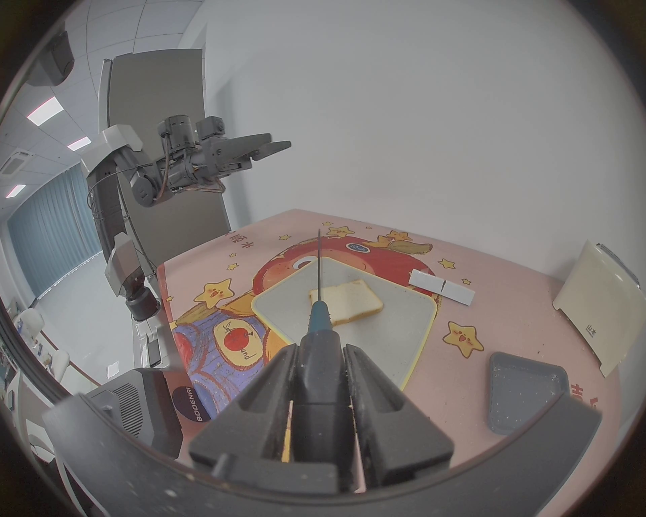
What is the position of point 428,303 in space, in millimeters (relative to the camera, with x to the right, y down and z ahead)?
(171, 72, 251)

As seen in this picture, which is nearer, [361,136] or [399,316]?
[399,316]

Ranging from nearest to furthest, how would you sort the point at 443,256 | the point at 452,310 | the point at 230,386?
1. the point at 230,386
2. the point at 452,310
3. the point at 443,256

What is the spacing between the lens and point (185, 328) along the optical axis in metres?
0.233

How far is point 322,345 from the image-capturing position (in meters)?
0.071

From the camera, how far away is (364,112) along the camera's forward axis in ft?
1.368

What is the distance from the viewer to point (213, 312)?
0.870 feet

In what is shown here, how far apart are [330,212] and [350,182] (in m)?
0.147

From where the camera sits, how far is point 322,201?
665 mm

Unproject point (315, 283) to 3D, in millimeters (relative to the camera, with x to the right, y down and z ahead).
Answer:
(-13, 46, 320)

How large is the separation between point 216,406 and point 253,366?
0.066 metres

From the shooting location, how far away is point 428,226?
454mm

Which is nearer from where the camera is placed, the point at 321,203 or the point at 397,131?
the point at 397,131

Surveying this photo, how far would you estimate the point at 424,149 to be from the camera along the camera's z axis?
14.60 inches

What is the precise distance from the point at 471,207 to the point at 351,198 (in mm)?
371

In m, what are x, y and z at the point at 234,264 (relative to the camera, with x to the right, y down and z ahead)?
(-0.213, 0.015, 0.399)

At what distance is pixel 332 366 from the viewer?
67 millimetres

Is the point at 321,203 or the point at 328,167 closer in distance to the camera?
the point at 328,167

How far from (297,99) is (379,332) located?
0.790 m

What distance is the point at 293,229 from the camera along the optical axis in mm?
565

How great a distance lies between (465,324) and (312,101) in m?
0.766

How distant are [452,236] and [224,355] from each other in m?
0.574

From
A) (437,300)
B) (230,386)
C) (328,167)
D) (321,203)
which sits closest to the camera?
(230,386)
